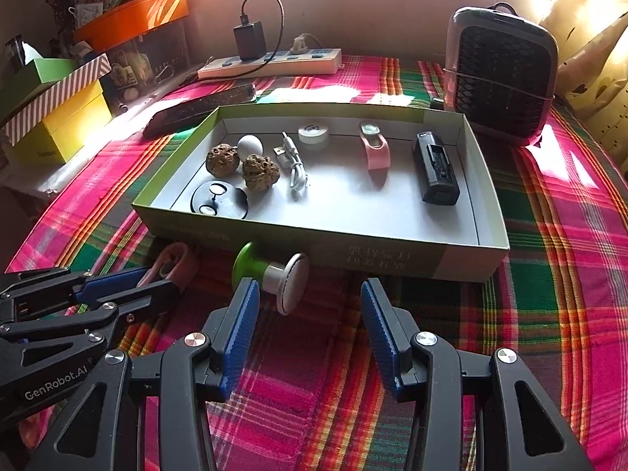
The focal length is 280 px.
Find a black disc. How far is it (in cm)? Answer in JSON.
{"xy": [219, 200], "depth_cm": 19.1}
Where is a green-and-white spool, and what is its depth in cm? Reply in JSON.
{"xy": [271, 274], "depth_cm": 13.8}
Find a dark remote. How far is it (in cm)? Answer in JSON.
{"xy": [200, 109], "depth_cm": 33.3}
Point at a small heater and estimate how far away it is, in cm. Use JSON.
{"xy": [502, 77], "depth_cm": 19.0}
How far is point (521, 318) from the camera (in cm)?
12.2
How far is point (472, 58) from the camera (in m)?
0.20
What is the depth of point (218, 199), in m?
0.19
